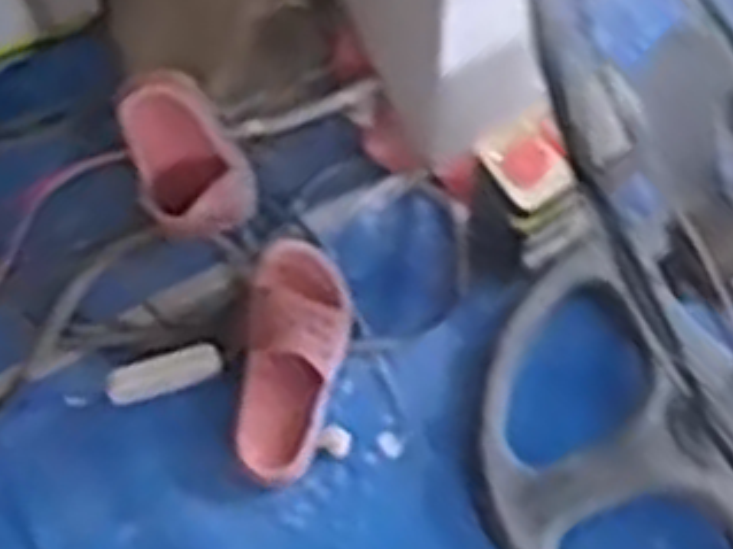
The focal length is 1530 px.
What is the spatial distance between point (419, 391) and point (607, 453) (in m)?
0.212

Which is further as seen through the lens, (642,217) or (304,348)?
(304,348)

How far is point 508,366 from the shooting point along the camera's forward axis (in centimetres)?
161.1

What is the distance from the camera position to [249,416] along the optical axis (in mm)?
1558

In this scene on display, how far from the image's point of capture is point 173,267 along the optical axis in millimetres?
1680

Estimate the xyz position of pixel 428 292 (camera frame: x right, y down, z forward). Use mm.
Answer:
(68, 20, 1672)

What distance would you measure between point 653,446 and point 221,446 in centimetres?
44.6

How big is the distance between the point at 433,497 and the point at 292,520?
0.149m

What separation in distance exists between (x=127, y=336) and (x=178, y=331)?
0.183 feet

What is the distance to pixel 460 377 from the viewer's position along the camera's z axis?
1.645 m

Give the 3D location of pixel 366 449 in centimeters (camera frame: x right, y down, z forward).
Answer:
(0.0, 18.4, 160.8)

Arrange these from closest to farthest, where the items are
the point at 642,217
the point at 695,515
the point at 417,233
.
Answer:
the point at 642,217 → the point at 695,515 → the point at 417,233

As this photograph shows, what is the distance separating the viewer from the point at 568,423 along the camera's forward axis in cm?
158.1

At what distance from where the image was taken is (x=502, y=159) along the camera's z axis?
141.7 centimetres

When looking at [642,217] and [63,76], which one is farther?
[63,76]

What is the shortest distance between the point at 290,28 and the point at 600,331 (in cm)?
49.6

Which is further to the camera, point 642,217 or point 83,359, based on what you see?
point 83,359

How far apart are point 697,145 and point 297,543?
81.3 cm

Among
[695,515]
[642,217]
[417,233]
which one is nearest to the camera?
[642,217]

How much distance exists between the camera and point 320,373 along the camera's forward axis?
1.585 meters

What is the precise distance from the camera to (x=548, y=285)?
5.311ft

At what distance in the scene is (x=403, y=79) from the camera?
61.67 inches

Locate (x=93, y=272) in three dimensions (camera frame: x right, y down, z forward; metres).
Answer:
(-0.296, -0.002, 1.654)
